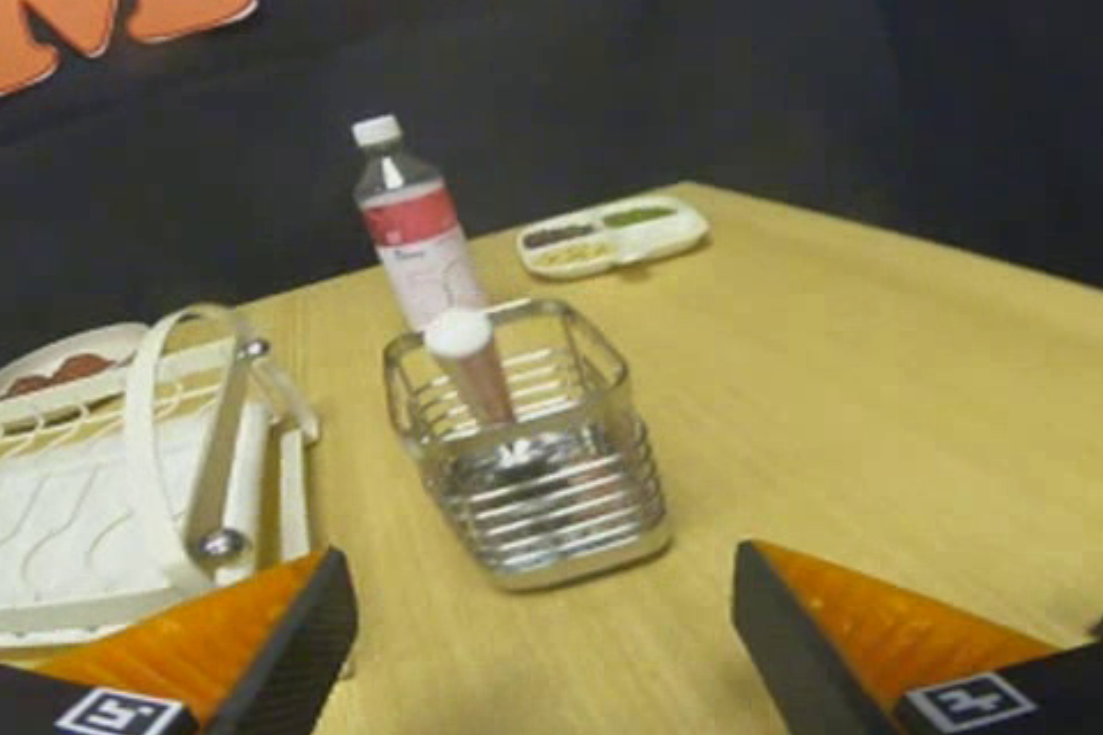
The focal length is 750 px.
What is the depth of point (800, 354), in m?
0.360
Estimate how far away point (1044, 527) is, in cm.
19.6
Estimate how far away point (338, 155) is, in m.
0.771
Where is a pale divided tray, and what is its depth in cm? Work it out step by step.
Position in the image: (612, 240)
Edge pixels: (520, 259), (704, 216)
Span in the image = √((704 − 520)² + (259 − 216)²) = 189 px
Real span ≈ 15.6 cm
Distance = focal length × real span ÷ span in the image = 750 × 15.6 ÷ 189 = 61.9 cm
